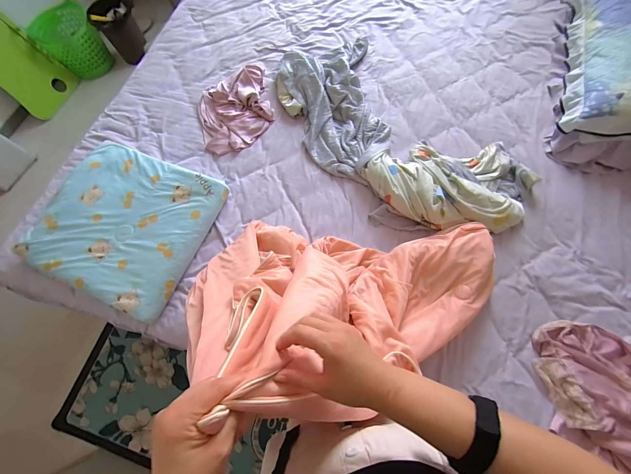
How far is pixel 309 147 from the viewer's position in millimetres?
972

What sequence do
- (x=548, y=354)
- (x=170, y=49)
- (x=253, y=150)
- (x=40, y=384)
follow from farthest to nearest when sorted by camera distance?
(x=40, y=384)
(x=170, y=49)
(x=253, y=150)
(x=548, y=354)

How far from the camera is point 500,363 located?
2.414 ft

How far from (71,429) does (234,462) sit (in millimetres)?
737

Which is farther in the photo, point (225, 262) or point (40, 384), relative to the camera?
point (40, 384)

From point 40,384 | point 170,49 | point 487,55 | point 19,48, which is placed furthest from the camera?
point 19,48

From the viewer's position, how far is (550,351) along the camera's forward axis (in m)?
0.729

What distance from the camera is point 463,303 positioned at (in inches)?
27.69

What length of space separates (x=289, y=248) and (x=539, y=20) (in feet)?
4.683

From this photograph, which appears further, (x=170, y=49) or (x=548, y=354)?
(x=170, y=49)

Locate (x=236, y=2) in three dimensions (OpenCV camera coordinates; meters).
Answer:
(-0.384, -1.137, 1.314)

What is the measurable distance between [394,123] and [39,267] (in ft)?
4.039

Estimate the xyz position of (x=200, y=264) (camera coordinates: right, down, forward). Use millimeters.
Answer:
(-359, 86, 846)

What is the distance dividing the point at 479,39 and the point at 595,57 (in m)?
0.406

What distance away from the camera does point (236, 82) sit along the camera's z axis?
1.092m

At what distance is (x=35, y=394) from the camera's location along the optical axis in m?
1.428

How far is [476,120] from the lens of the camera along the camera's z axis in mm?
1008

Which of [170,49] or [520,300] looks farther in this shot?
[170,49]

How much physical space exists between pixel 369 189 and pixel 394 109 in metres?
0.374

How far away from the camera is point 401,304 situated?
65.6cm

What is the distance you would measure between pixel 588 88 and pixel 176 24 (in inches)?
65.99

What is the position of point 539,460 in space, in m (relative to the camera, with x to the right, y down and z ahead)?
(0.202, 0.202, 0.244)

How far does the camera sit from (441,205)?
2.666 feet
